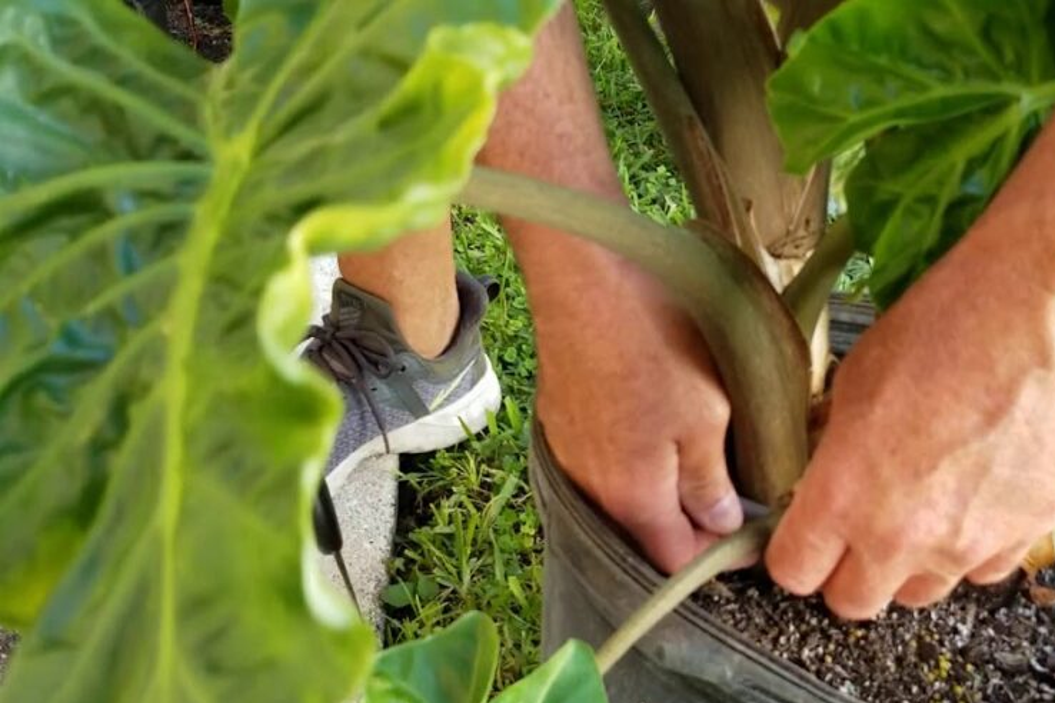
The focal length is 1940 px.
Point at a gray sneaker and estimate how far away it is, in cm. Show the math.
Location: (400, 377)
Endpoints: (303, 355), (498, 380)
Span in pixels = sqrt((498 - 303)**2 + (380 - 355)**2) = 197 px
True span ~ 11.0 cm
Distance from the camera = focal length * true span / span in pixels = 1940 * 11.0 / 197 = 108.3 cm
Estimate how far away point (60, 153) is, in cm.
51.1
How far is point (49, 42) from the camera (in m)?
0.525
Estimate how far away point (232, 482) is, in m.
0.415
